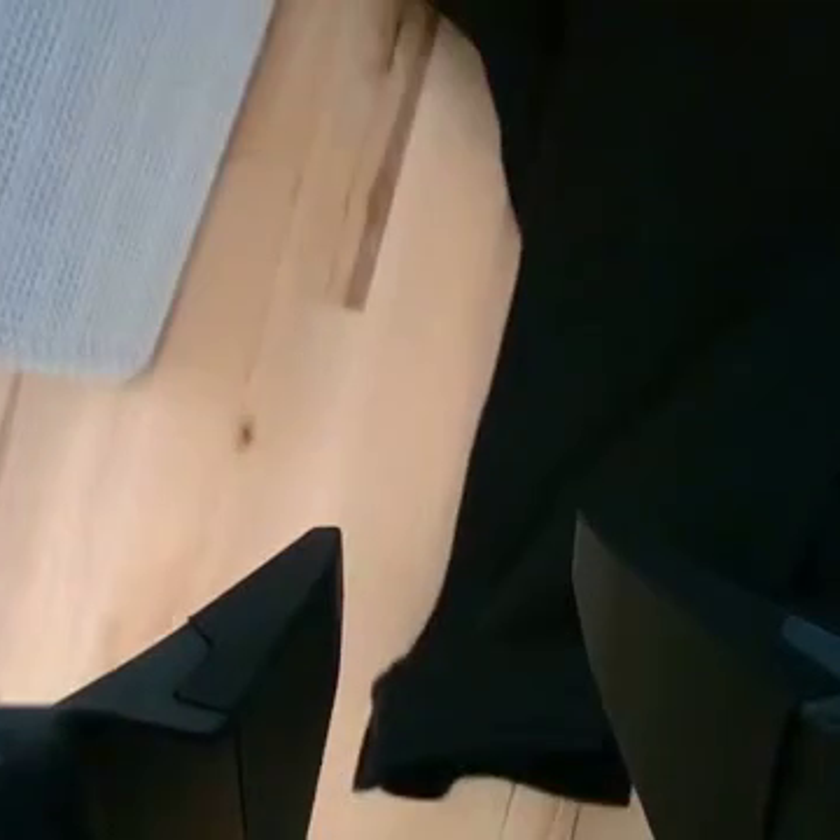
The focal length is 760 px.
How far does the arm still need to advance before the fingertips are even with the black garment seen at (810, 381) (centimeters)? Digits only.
13.3

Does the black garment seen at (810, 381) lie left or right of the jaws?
right

